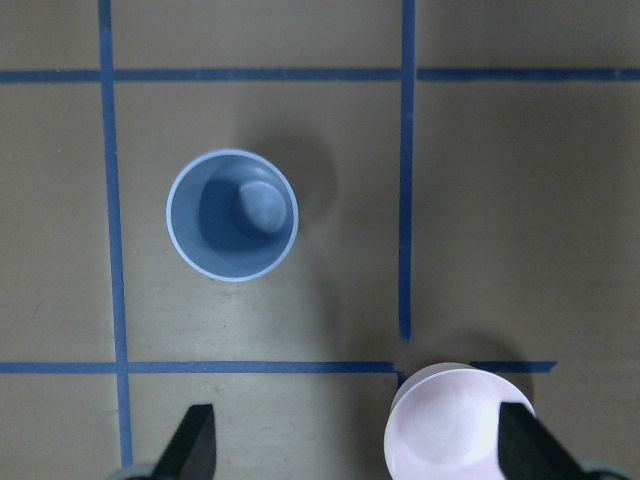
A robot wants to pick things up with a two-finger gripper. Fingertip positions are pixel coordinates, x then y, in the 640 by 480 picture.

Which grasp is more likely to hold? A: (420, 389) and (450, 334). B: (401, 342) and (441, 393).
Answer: B

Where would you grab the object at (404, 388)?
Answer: [[411, 352], [430, 384]]

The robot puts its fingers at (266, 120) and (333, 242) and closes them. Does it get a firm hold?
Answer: No

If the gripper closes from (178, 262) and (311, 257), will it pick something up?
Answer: Yes

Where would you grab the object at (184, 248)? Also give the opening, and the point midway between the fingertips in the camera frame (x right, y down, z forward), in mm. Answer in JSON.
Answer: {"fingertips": [[220, 147], [261, 278]], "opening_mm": 90, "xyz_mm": [-55, -17, 304]}

